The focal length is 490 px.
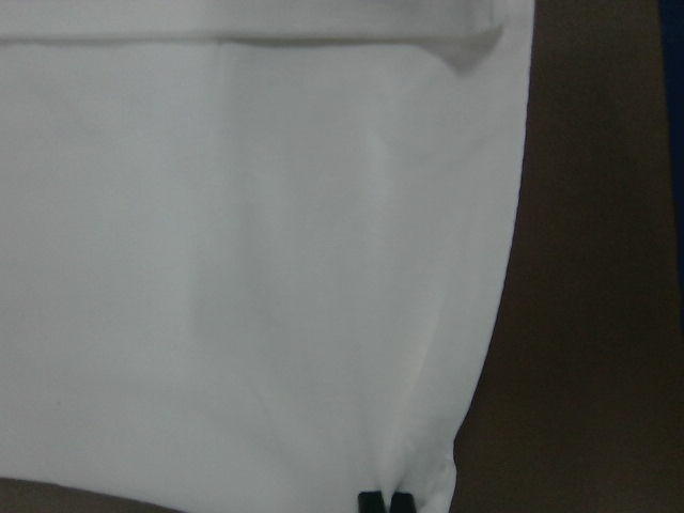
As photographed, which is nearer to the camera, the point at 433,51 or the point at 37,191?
the point at 433,51

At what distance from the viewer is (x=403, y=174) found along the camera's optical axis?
0.664 ft

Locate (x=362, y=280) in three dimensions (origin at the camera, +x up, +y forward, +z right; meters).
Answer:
(-0.011, 0.204, 0.008)

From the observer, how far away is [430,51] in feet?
0.650

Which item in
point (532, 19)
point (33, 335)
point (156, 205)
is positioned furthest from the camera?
point (33, 335)

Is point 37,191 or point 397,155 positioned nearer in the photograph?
point 397,155

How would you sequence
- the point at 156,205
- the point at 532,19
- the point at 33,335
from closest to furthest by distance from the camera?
the point at 532,19 → the point at 156,205 → the point at 33,335

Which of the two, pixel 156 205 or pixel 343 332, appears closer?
pixel 343 332

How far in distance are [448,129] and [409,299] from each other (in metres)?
0.071

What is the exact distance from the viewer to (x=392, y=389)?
0.198 meters

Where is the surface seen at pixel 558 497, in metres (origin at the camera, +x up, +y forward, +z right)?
(-0.099, 0.202, 0.088)

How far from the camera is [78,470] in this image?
0.821ft

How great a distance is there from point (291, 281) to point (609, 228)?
129 millimetres

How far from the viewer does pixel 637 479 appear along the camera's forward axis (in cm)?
19.4

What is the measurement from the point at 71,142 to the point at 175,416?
14.2 cm

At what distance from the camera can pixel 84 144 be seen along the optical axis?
0.240 m

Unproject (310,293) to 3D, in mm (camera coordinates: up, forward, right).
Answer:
(-16, 210, -14)

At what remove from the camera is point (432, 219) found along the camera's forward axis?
0.202 m

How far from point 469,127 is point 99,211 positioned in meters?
0.177

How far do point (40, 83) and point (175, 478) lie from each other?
0.203 meters

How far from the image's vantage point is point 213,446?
227mm

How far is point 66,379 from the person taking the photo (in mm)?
250

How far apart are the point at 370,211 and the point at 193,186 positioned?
0.274 ft
